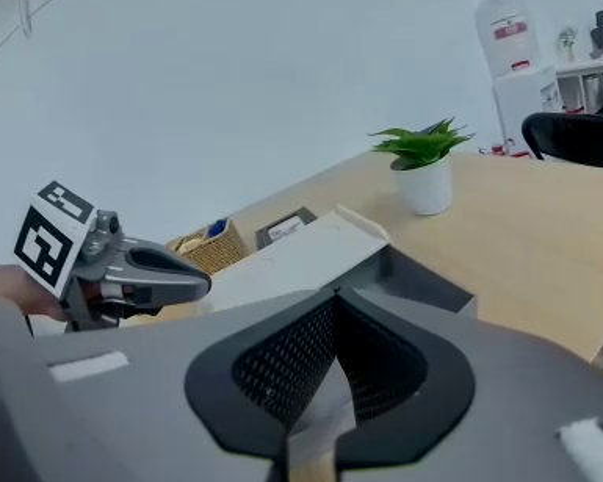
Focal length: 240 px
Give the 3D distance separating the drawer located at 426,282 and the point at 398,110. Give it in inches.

40.4 in

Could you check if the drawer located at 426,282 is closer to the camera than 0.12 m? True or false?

false

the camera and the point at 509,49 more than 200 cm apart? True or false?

false

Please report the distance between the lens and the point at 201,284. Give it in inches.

9.9 in

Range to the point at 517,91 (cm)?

78.5 cm

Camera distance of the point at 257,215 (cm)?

83.4 cm

